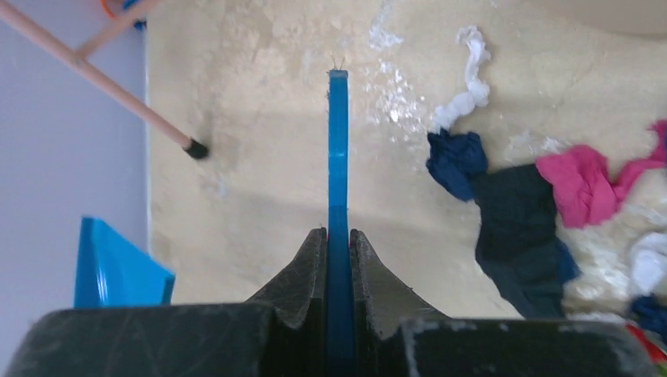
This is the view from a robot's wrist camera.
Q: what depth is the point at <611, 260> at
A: around 241 millimeters
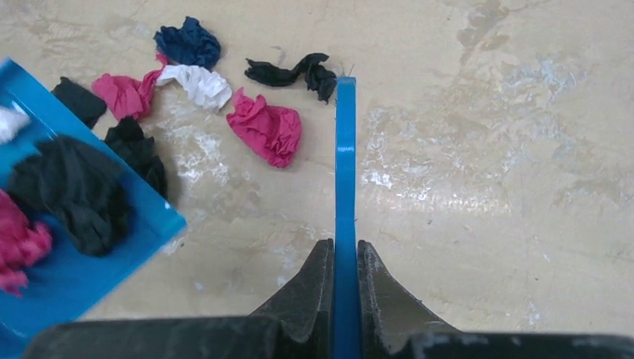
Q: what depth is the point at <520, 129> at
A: around 359 millimeters
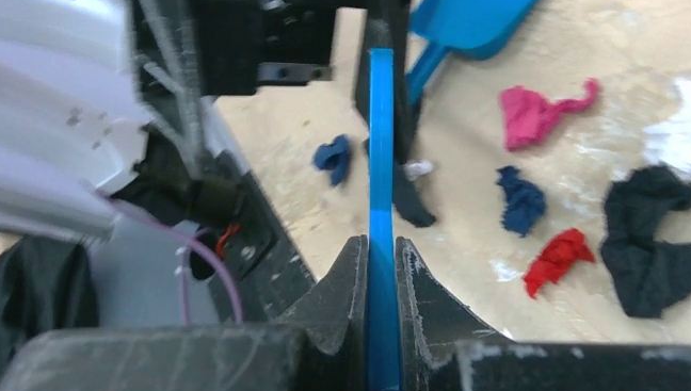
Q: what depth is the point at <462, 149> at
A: around 396 millimeters
